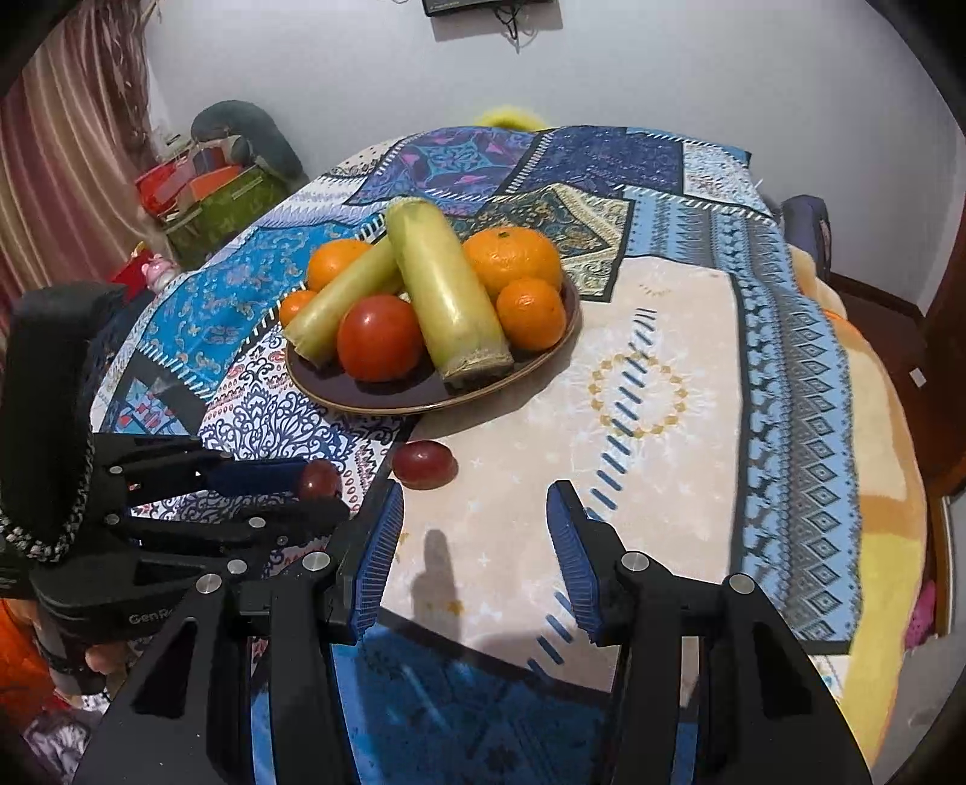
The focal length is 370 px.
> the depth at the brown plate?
Roughly 19.0 cm.
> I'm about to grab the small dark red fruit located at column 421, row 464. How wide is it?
Roughly 3.0 cm.
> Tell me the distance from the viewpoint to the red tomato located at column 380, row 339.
Roughly 17.8 cm.
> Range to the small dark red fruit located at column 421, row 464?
Roughly 16.1 cm.
